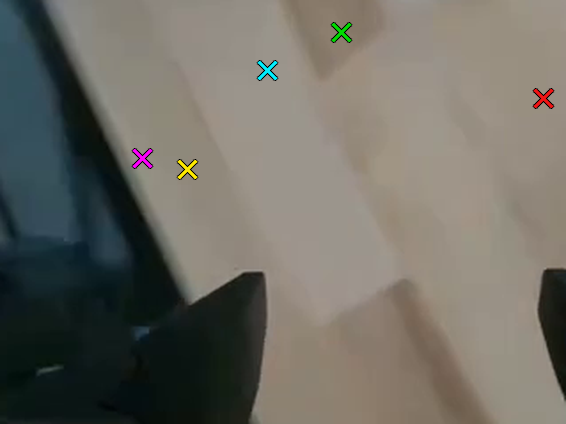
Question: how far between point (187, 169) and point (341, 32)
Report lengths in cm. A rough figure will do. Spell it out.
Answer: nine centimetres

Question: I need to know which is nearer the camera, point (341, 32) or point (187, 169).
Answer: point (341, 32)

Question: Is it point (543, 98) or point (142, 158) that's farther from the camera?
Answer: point (142, 158)

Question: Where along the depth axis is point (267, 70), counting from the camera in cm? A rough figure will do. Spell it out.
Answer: twenty-one centimetres

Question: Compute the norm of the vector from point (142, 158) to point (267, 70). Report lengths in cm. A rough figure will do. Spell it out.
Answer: eight centimetres

